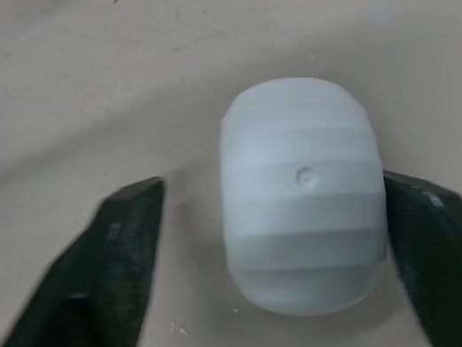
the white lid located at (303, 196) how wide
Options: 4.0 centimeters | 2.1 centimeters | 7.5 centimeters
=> 4.0 centimeters
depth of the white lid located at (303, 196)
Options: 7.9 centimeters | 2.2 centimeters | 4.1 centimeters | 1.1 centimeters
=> 7.9 centimeters
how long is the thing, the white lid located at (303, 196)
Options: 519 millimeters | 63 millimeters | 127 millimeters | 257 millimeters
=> 63 millimeters
